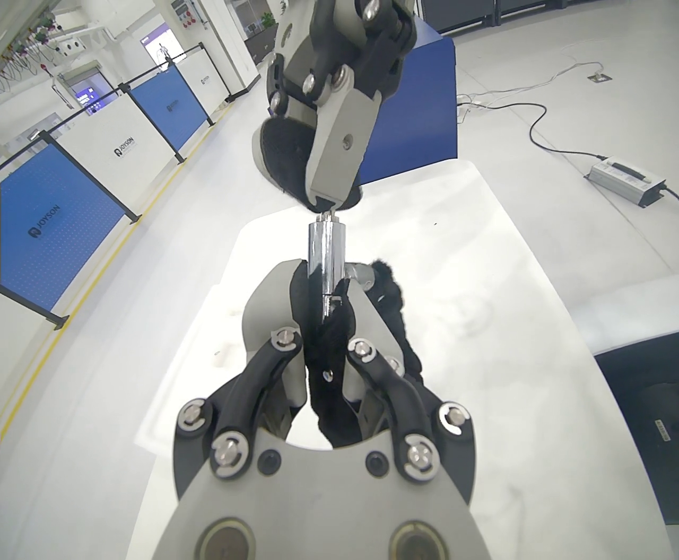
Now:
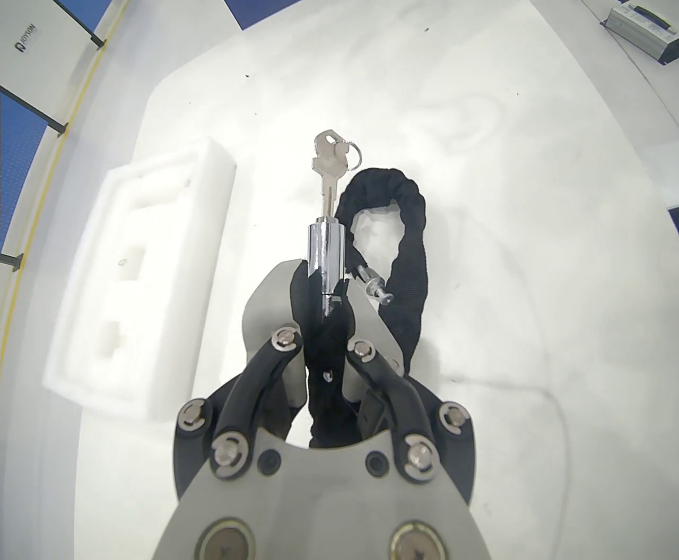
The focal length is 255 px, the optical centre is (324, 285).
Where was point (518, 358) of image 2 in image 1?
[493, 451]
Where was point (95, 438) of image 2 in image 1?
[161, 495]
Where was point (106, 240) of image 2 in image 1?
[204, 334]
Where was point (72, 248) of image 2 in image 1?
[118, 319]
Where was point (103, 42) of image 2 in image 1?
[183, 160]
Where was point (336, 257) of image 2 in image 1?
moved
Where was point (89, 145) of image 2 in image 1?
[157, 235]
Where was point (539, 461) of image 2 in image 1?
[509, 525]
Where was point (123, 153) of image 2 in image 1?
[185, 247]
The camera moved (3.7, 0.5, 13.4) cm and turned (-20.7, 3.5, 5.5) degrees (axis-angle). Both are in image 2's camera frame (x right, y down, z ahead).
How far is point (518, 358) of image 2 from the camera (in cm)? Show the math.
Match in image 1: (493, 451)
Lens distortion: too large to triangulate
Estimated depth ≈ 16.3 cm
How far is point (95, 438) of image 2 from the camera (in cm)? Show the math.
Match in image 1: (161, 495)
Lens distortion: too large to triangulate
Estimated depth ≈ 27.4 cm
